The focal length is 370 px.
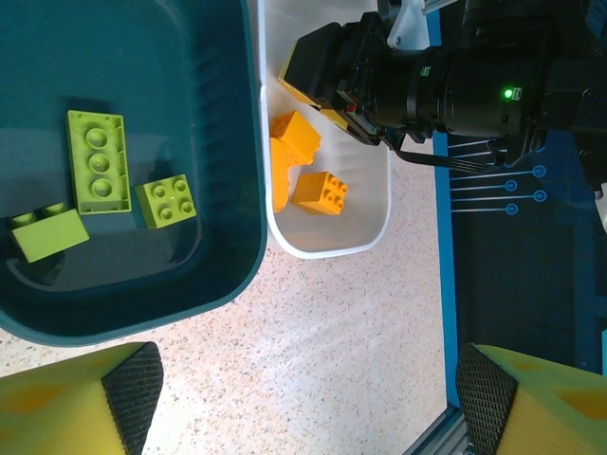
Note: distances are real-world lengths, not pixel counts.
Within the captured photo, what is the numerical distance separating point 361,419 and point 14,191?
1.397ft

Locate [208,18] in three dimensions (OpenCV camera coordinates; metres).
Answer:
(-0.070, -0.154, 0.270)

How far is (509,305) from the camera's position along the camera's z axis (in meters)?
0.59

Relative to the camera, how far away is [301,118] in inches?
13.07

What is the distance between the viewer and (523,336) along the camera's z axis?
583 millimetres

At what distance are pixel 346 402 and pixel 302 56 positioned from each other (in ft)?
1.22

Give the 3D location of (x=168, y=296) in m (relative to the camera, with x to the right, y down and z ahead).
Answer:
(-0.091, 0.047, 0.248)

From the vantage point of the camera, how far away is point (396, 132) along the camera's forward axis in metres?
0.30

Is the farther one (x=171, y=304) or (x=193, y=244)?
(x=193, y=244)

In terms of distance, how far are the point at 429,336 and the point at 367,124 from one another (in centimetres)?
40.5

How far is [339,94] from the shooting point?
27.8 centimetres

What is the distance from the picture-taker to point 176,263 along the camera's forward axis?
28.2 centimetres

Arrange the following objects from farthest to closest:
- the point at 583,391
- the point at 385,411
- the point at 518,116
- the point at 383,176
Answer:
the point at 385,411, the point at 383,176, the point at 518,116, the point at 583,391

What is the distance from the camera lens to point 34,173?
8.68 inches

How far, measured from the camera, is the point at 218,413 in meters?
0.31

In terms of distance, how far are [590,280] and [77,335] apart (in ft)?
2.01

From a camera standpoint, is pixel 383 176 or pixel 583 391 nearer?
pixel 583 391

